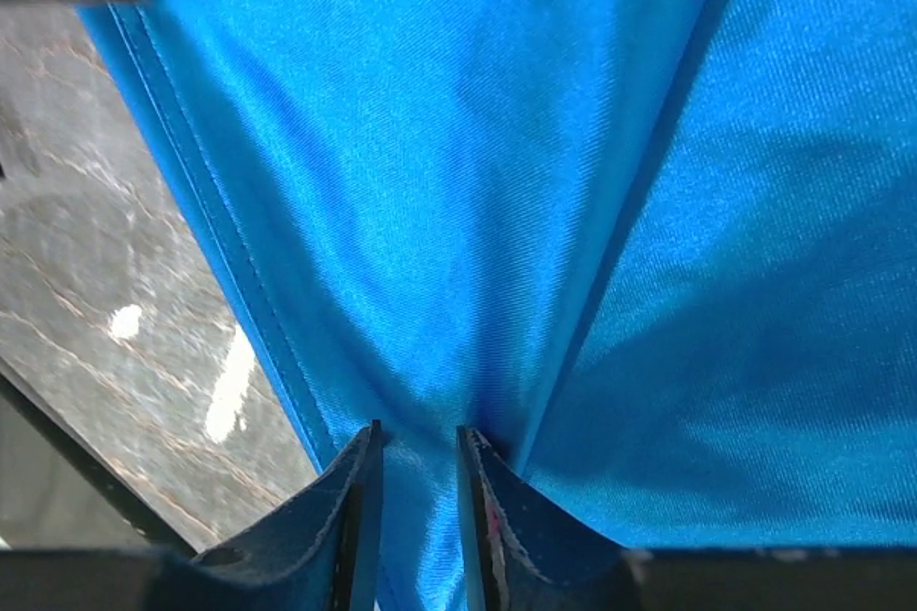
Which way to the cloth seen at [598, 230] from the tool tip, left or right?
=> Right.
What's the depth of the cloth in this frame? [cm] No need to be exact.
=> 12 cm.
